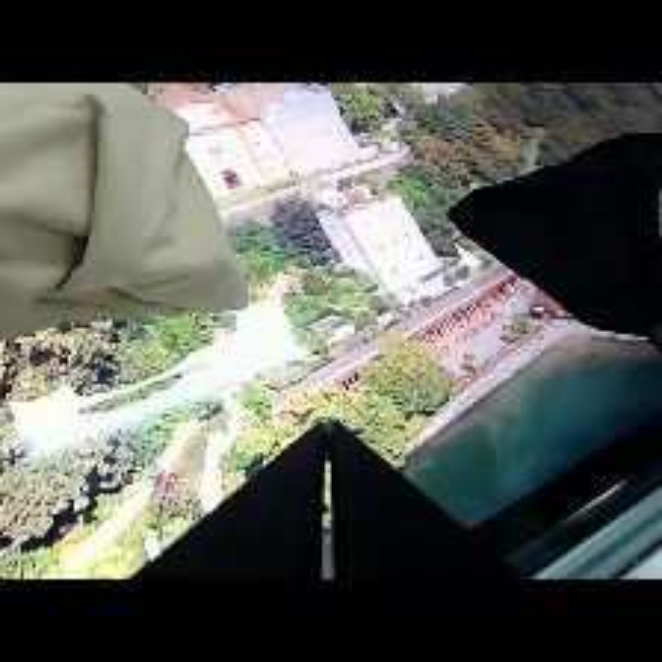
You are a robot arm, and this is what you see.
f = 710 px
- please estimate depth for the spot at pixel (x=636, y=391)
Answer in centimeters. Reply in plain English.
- The spot at pixel (x=636, y=391) lies at roughly 72.1 centimetres from the camera.
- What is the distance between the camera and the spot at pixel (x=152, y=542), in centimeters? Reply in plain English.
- The spot at pixel (x=152, y=542) appears at a camera distance of 51.1 centimetres.
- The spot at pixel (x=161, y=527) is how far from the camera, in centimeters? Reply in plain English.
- Seen from the camera, the spot at pixel (x=161, y=527) lies at a depth of 51.8 centimetres.
